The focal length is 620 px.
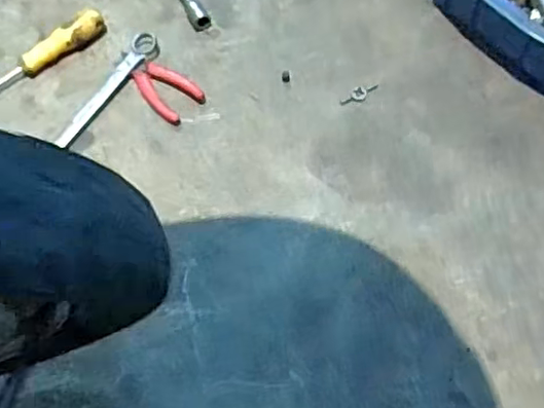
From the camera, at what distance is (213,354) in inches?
25.31

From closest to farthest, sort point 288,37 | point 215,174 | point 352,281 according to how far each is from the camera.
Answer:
point 352,281 → point 215,174 → point 288,37

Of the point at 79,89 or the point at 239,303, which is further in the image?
the point at 79,89

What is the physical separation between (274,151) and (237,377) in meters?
0.266

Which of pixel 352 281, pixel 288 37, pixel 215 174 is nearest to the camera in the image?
pixel 352 281

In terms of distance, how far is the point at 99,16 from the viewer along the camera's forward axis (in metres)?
0.812

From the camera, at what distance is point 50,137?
0.758 metres

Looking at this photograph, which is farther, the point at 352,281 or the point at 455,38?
the point at 455,38

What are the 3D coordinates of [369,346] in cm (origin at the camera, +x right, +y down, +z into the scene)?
(10.3, 14.8, 63.8)

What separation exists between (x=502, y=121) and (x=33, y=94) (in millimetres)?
577

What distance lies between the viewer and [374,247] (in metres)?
0.684

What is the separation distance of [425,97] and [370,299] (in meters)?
0.279

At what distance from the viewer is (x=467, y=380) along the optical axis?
61.6 cm

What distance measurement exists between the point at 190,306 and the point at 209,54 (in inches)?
13.13

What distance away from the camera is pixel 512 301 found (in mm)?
658

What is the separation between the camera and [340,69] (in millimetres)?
791

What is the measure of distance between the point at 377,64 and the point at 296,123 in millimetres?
140

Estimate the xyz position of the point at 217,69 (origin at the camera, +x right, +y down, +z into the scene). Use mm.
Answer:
(-67, -172, 801)

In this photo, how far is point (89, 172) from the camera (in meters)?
0.350

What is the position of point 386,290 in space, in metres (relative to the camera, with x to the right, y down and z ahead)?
(0.123, 0.093, 0.657)

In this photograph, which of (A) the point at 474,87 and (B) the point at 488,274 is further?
(A) the point at 474,87

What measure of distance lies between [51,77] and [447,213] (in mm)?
514

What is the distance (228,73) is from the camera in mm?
798
